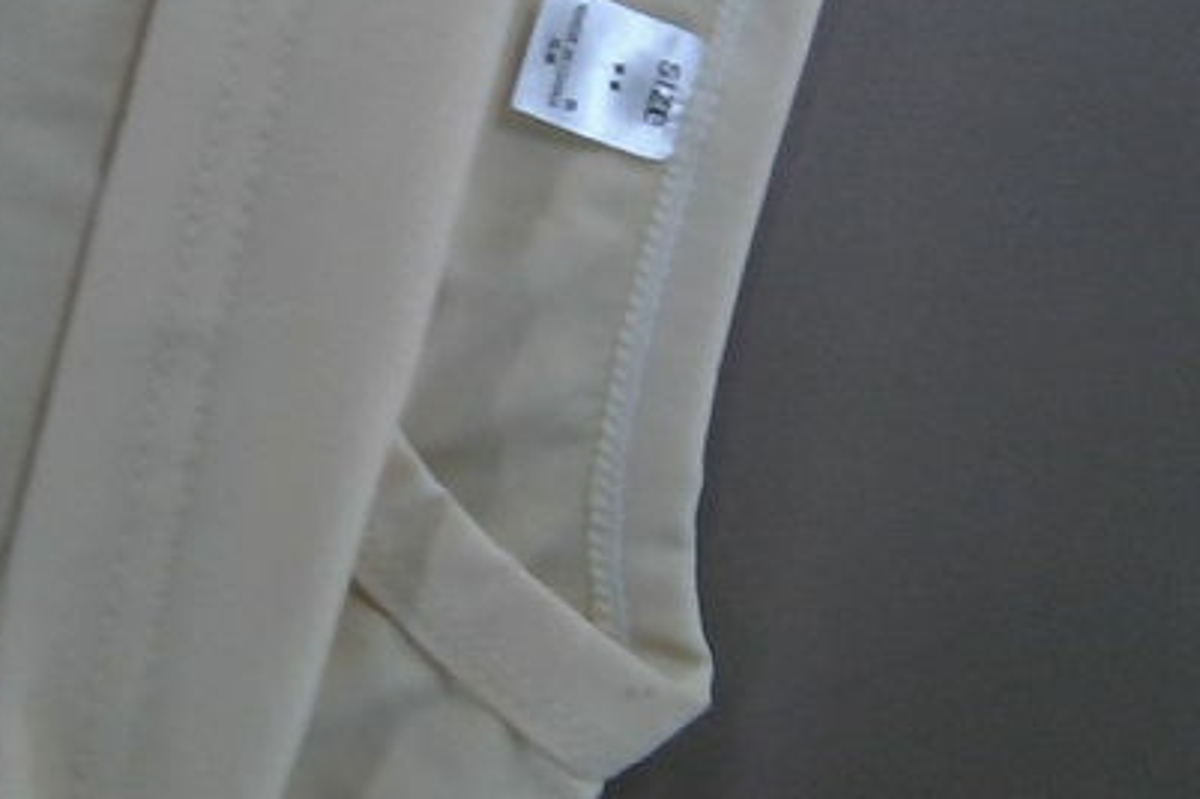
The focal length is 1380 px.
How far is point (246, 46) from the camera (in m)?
0.192
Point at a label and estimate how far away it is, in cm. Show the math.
Position in the image: (608, 70)
Endpoints: (531, 43), (686, 98)
Apparent size = sqrt((686 - 531)^2 + (98 - 43)^2) = 164 px
True size: about 2.5 cm
Depth = focal length * true size / apparent size = 1380 * 2.5 / 164 = 21.0 cm
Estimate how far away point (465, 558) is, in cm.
19.8
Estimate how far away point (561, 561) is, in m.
0.203
